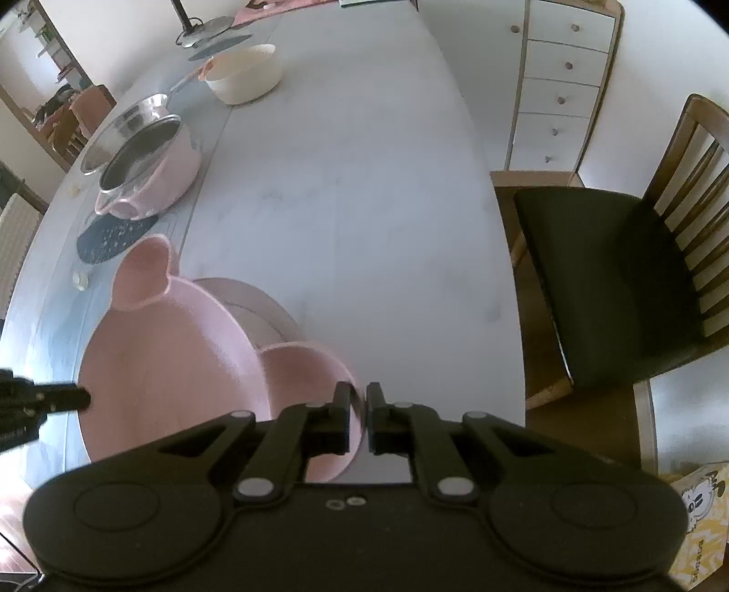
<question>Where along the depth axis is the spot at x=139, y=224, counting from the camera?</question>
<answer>34.3 cm</answer>
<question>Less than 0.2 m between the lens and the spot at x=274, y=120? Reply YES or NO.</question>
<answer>NO</answer>
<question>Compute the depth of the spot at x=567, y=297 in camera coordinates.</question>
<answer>51.1 cm</answer>
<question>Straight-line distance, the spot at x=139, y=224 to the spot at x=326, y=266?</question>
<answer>26.4 cm</answer>
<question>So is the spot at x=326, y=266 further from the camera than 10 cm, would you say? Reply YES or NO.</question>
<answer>YES</answer>
